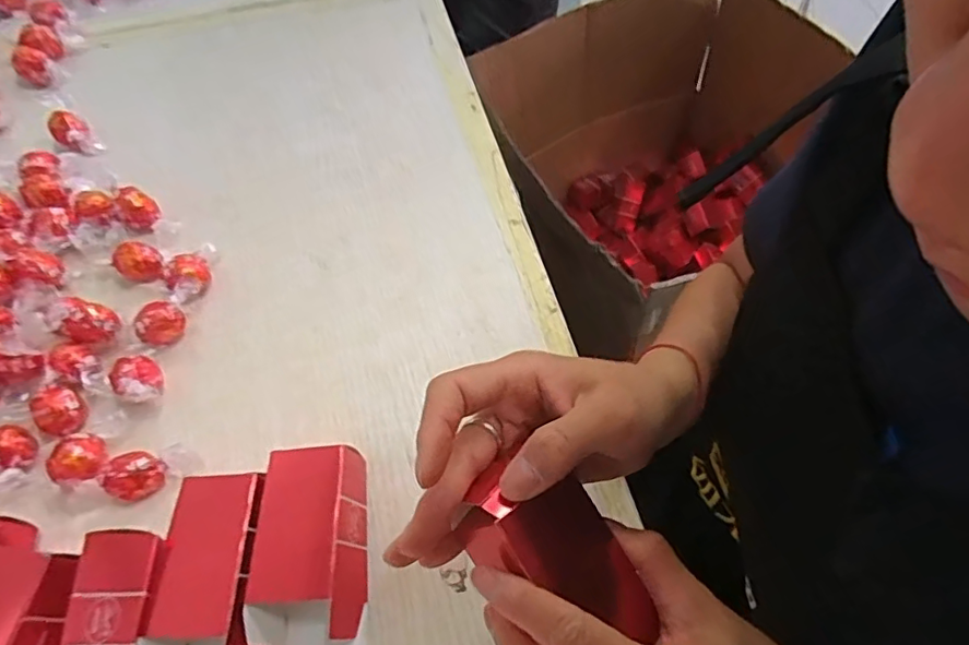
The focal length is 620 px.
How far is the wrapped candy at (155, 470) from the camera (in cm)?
38.2
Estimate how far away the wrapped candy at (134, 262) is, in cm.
45.3
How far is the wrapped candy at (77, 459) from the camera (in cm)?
38.1
